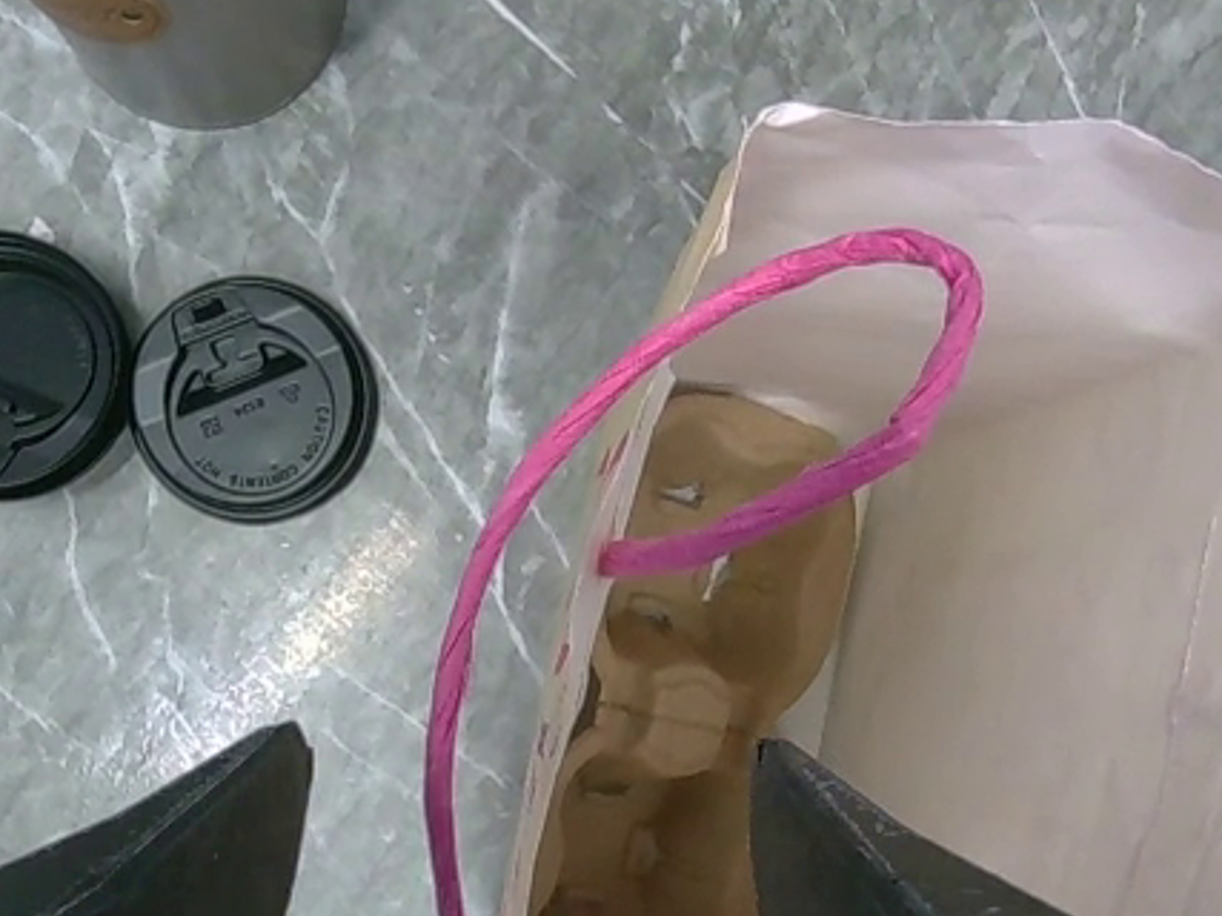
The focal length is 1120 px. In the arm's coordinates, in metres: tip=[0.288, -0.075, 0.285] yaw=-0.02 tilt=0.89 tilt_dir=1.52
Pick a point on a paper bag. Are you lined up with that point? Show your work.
Paper bag: at (1123, 579)
Where the gripper would land if it went straight down: (523, 677)
Gap right in the image ≈ 0.130 m
Gap up in the image ≈ 0.031 m
Image right, in the arm's axes = (cos(yaw), sin(yaw)) = (cos(-0.02), sin(-0.02)) = (1.000, -0.020)
Image up, in the arm's axes = (-sin(yaw), cos(yaw)) = (0.020, 1.000)
Move = gap right × image right + gap up × image up = 0.130 × (1.000, -0.020) + 0.031 × (0.020, 1.000) = (0.131, 0.028) m
Target = tip + move = (0.288, -0.075) + (0.131, 0.028) = (0.419, -0.047) m
Distance to move = √(0.131² + 0.028²) = 0.134 m
Lined up (within 0.02 m)? 0.134 ≥ 0.02, so no
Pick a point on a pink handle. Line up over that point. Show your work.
Pink handle: at (894, 447)
Where the gripper would land if it went straight down: (523, 677)
Gap right in the image ≈ 0.041 m
Gap up in the image ≈ 0.039 m
Image right, in the arm's axes = (cos(yaw), sin(yaw)) = (cos(-0.02), sin(-0.02)) = (1.000, -0.020)
Image up, in the arm's axes = (-sin(yaw), cos(yaw)) = (0.020, 1.000)
Move = gap right × image right + gap up × image up = 0.041 × (1.000, -0.020) + 0.039 × (0.020, 1.000) = (0.042, 0.038) m
Target = tip + move = (0.288, -0.075) + (0.042, 0.038) = (0.330, -0.037) m
Distance to move = √(0.042² + 0.038²) = 0.057 m
Already lined up (within 0.02 m)? 0.057 ≥ 0.02, so no
